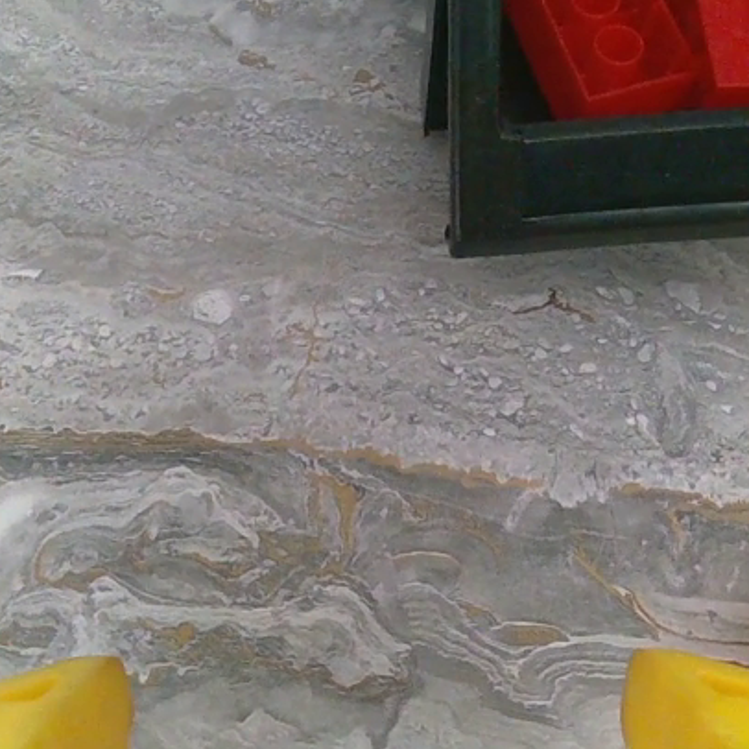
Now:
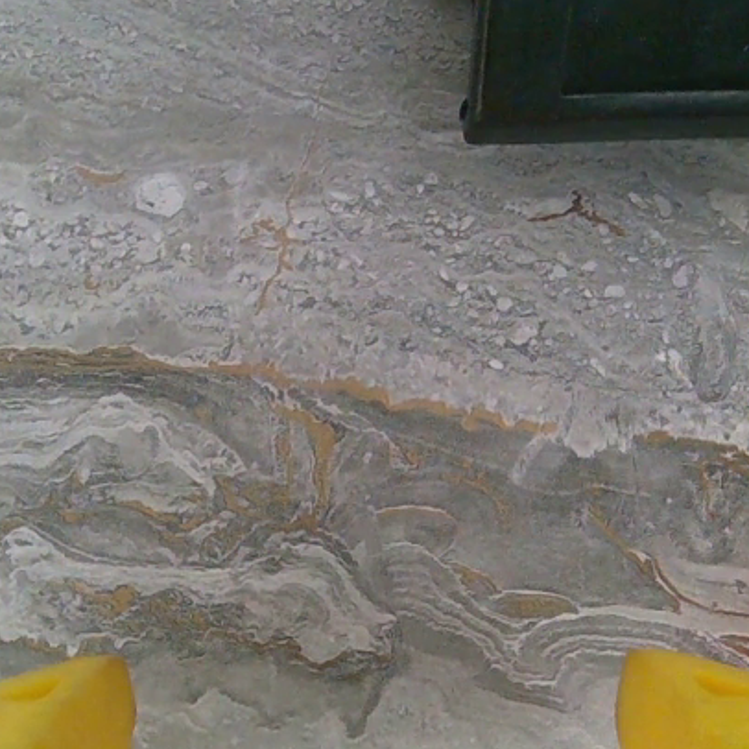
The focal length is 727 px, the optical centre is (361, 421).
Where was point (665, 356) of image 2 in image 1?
[634, 420]
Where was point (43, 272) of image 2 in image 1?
[121, 371]
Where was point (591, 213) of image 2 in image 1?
[565, 304]
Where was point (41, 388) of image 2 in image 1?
[119, 463]
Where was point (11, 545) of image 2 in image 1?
[95, 591]
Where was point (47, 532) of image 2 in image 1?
[123, 580]
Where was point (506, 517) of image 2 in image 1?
[502, 560]
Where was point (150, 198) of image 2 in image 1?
[204, 310]
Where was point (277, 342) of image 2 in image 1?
[308, 420]
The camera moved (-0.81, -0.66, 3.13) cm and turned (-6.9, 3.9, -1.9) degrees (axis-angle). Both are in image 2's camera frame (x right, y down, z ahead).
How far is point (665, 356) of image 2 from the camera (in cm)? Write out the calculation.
In image 1: (634, 420)
Lens distortion: small
Without the rotation = (634, 420) rotated by (6.9, -3.9, 1.9) degrees = (582, 341)
Shift in x = 582 - 665 = -83 px
Pixels from centre = 582 - 361 = 221 px
Depth = (focal length × move right - pixels from centre × move ahead) / shift = (727 × (-0.81) - 221 × 3.13) / (-83) = (-588.87 - 691.73) / (-83) = -1280.6 / (-83) = 15.4 cm
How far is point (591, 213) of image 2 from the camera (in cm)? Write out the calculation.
In image 1: (565, 304)
Lens distortion: small
Without the rotation = (565, 304) rotated by (6.9, -3.9, 1.9) degrees = (522, 221)
Shift in x = 522 - 591 = -69 px
Pixels from centre = 522 - 361 = 161 px
Depth = (focal length × move right - pixels from centre × move ahead) / shift = (727 × (-0.81) - 161 × 3.13) / (-69) = (-588.87 - 503.93) / (-69) = -1092.8 / (-69) = 15.8 cm
